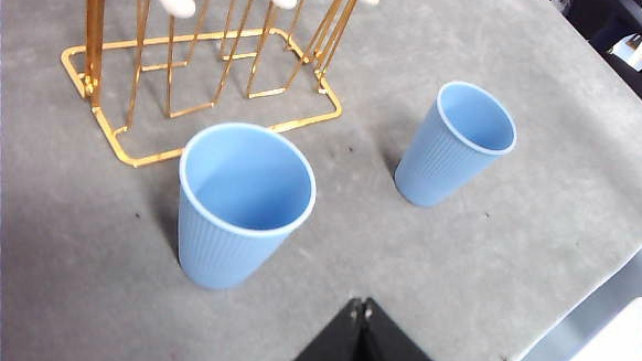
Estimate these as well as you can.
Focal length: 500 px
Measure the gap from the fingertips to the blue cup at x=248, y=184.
24.4 centimetres
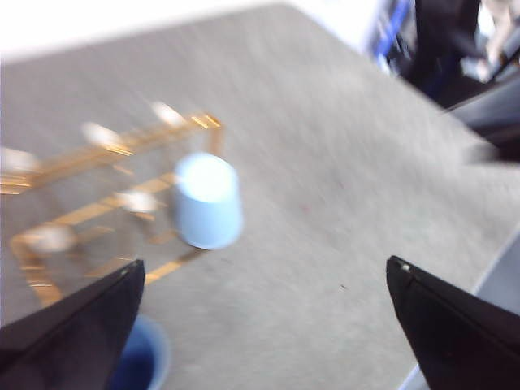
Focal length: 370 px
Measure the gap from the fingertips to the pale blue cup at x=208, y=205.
26.9 centimetres
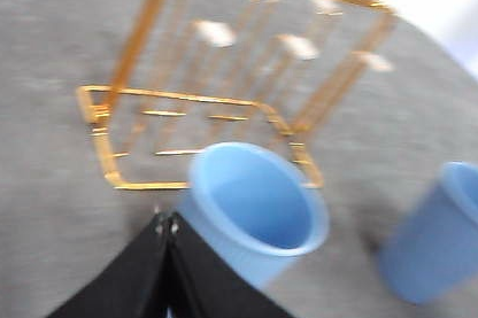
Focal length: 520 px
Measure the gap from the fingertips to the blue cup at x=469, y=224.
34.7 centimetres
